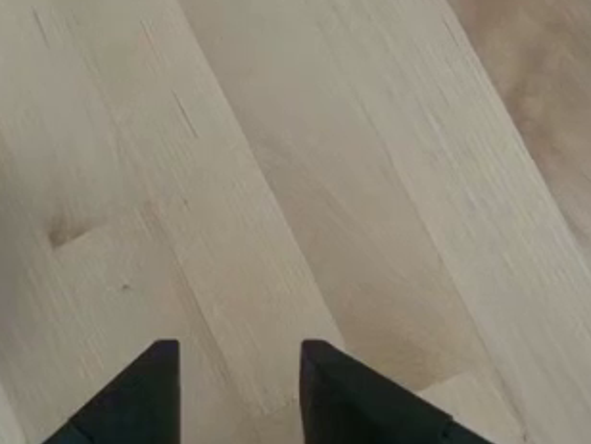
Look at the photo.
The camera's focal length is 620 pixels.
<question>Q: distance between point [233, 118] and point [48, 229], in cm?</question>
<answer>9.3</answer>
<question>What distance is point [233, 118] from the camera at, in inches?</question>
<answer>10.3</answer>
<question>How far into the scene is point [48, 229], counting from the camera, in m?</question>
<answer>0.259</answer>
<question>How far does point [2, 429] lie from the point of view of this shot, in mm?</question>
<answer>251</answer>
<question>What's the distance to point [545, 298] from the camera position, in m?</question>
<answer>0.252</answer>
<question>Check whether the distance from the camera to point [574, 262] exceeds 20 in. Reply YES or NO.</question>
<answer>NO</answer>
